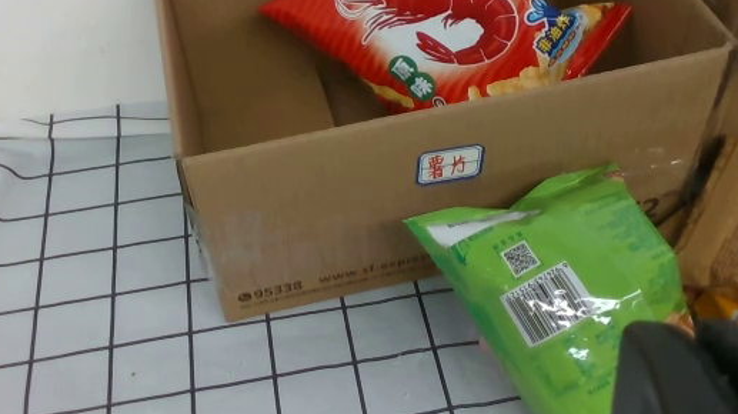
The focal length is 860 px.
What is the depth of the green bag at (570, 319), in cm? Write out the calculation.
True size ≈ 10.2 cm
Edge pixels: (503, 363), (675, 252)
Apparent size = √((675 - 503)² + (363 - 252)²) = 205 px
Distance = focal length · true size / apparent size = 860 · 10.2 / 205 = 42.8 cm
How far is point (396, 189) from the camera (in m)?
0.48
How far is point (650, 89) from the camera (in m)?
0.47
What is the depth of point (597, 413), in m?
0.42
